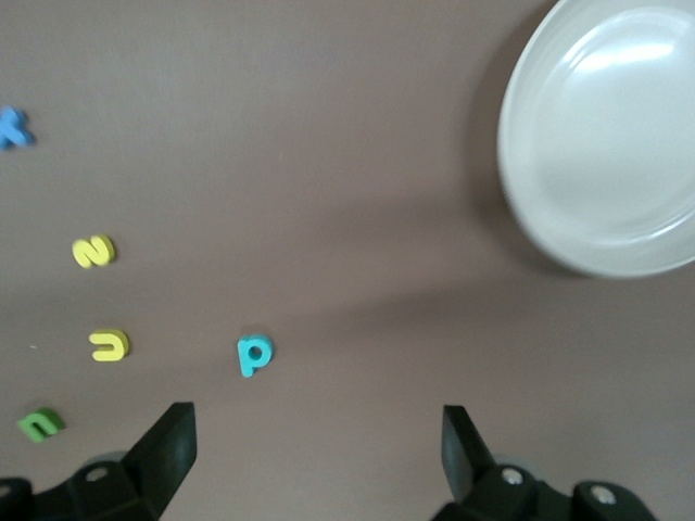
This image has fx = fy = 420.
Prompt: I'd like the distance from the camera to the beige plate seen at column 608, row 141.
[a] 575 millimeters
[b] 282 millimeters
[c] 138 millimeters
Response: b

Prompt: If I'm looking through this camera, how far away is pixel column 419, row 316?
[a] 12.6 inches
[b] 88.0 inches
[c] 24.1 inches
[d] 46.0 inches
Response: a

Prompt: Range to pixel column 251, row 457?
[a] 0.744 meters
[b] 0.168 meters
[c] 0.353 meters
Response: c

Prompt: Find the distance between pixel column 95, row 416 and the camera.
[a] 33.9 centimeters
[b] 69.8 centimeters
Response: a

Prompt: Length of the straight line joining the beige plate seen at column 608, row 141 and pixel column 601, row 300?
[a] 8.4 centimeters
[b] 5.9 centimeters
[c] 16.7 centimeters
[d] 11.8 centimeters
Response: d

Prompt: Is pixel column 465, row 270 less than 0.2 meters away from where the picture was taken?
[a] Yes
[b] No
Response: b

